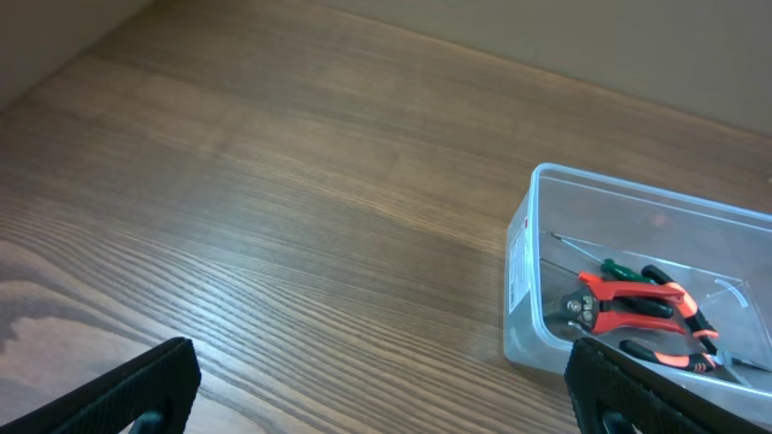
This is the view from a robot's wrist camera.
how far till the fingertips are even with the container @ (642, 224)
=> Approximately 30.2 cm.
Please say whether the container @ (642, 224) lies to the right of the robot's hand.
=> yes
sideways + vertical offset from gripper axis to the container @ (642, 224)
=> Right 27.4 cm / down 11.8 cm.
